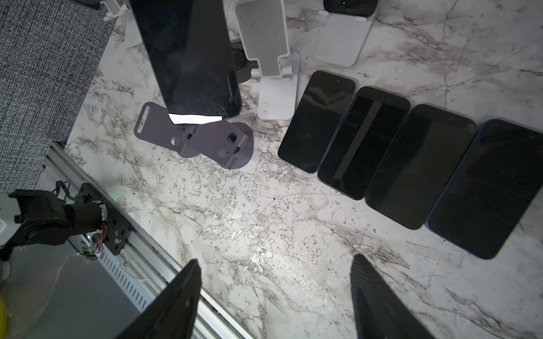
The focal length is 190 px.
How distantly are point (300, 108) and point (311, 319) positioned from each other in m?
0.300

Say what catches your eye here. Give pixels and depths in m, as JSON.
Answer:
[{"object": "white phone stand", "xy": [270, 58], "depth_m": 0.271}, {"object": "held phone", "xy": [191, 58], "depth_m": 0.166}]

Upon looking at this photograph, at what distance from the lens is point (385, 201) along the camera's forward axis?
255mm

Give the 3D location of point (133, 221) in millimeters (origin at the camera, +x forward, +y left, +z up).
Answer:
(420, 289, -121)

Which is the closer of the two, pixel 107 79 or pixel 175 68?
pixel 175 68

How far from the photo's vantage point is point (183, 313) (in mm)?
79

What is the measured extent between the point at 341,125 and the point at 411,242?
0.172m

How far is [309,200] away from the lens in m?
0.296

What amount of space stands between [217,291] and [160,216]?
18.1 cm

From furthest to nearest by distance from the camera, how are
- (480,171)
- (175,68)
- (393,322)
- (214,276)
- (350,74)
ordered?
1. (214,276)
2. (350,74)
3. (480,171)
4. (175,68)
5. (393,322)

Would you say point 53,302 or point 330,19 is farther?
point 53,302

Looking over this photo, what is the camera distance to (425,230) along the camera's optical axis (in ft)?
0.799

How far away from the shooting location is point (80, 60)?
54.8cm

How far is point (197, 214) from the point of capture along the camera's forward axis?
364mm

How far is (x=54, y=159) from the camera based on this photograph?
0.551 m

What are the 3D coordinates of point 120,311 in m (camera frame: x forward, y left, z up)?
(0.399, 0.302, -0.293)

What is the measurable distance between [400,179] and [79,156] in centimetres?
73.0

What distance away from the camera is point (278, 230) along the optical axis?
12.11 inches
